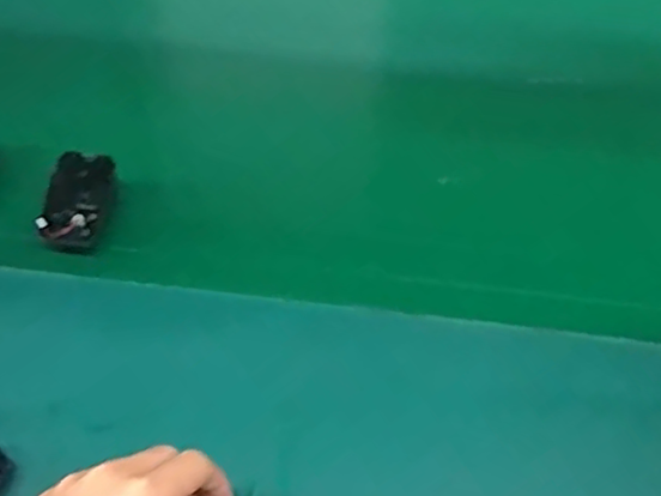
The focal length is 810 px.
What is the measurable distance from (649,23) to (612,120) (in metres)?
0.14

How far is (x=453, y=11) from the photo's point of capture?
0.78 meters

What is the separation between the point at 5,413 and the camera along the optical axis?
49.8 centimetres

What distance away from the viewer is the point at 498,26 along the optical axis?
2.526 ft

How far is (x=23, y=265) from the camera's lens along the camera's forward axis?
576 millimetres

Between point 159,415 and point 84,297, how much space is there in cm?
10.8

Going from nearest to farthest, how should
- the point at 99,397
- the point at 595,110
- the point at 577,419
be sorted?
the point at 99,397 < the point at 577,419 < the point at 595,110

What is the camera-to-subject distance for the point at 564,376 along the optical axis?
1.849ft

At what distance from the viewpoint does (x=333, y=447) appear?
1.714ft

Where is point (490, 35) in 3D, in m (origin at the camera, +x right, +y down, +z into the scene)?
(0.152, -0.201, 0.763)

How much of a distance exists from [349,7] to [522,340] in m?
0.41

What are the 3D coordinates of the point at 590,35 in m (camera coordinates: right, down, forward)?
(0.249, -0.203, 0.767)

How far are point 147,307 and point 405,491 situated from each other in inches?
8.35

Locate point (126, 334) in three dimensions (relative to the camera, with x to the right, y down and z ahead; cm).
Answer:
(-13.5, 5.8, 53.8)

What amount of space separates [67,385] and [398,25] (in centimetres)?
46.8

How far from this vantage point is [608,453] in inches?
21.52

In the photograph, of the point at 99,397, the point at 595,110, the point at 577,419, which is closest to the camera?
the point at 99,397

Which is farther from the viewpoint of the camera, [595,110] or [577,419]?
[595,110]

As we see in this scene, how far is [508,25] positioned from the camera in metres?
0.77

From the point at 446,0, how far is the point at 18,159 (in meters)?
0.42

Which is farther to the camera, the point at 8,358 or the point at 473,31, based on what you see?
the point at 473,31

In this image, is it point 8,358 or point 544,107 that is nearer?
point 8,358

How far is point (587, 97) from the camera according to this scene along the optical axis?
0.73m
